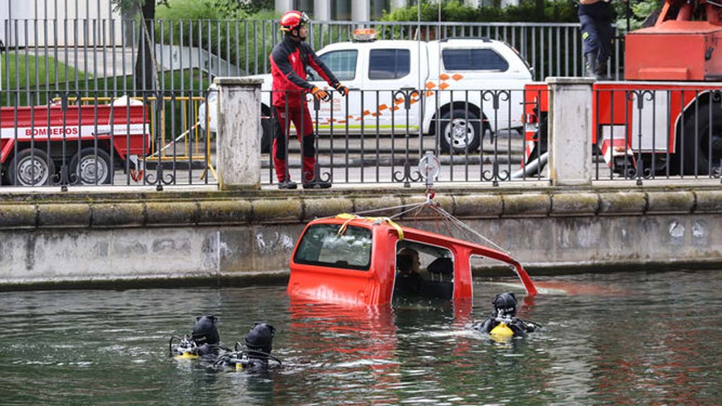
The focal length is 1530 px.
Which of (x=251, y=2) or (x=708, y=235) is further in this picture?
(x=251, y=2)

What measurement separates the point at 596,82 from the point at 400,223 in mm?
3493

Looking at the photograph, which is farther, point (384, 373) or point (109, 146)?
point (109, 146)

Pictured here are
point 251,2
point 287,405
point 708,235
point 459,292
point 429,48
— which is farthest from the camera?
point 251,2

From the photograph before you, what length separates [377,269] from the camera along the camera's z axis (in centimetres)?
1405

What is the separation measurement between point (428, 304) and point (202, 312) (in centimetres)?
213

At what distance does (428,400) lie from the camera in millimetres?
10586

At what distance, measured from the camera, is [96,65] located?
2419cm

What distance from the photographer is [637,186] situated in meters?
17.2

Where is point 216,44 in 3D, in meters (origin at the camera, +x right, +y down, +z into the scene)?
(-2.52, -2.78, 26.72)

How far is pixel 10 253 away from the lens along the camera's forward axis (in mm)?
15508

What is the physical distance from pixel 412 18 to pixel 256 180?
18526 mm

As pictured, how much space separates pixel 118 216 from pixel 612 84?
6.33 m

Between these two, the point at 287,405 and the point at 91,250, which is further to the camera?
the point at 91,250

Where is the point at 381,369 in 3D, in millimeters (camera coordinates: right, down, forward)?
(159, 1273, 11648)

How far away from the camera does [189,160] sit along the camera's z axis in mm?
16672

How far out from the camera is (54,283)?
15641 mm

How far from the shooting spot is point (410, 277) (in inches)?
577

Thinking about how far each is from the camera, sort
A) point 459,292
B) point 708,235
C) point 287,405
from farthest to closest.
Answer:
point 708,235 > point 459,292 > point 287,405

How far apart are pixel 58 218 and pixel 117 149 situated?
2378 millimetres

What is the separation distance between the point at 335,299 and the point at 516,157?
413 inches

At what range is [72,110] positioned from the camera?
58.1 feet

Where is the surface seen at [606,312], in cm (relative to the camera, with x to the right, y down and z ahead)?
(231, 103, 1434)
